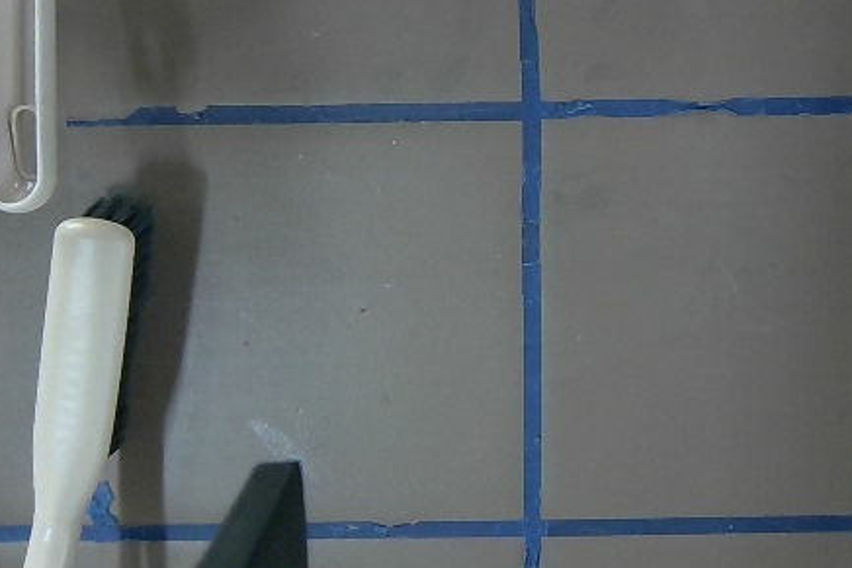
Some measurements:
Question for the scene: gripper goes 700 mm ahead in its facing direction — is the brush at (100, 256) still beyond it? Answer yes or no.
No.
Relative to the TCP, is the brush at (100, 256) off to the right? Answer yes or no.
No.
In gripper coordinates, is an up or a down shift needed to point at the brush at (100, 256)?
Down.
